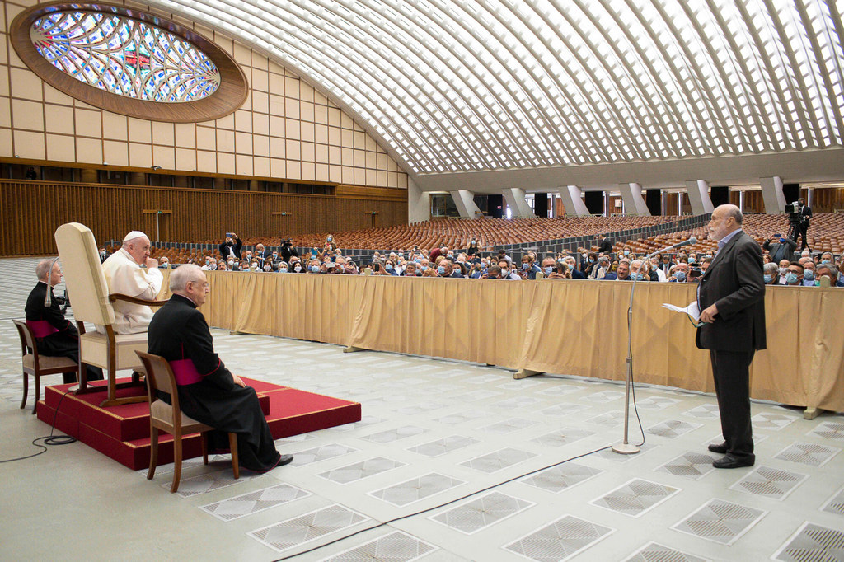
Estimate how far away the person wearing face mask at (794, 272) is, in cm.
883.6
